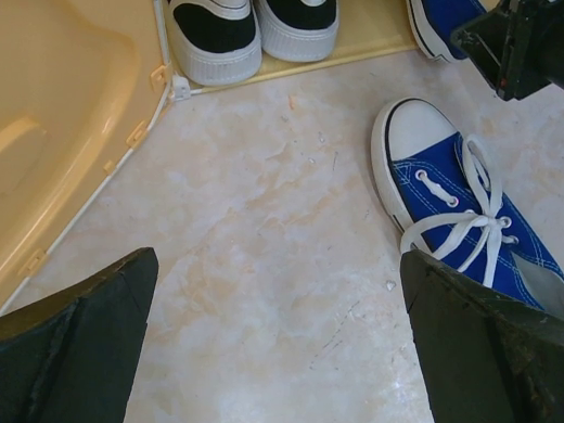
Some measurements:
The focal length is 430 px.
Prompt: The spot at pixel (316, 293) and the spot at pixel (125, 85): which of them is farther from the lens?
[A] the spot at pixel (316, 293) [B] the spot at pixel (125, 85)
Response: A

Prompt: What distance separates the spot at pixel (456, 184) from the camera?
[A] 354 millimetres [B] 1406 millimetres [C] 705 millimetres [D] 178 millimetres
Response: A

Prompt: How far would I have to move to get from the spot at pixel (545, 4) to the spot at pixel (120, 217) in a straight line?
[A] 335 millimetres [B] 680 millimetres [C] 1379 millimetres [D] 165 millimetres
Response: A

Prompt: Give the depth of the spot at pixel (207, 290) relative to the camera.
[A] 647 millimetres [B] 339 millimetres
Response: B

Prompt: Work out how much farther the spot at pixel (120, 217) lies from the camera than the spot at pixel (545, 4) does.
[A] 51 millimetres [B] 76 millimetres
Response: B

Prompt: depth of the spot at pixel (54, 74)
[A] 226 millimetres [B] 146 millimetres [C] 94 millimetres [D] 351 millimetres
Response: A

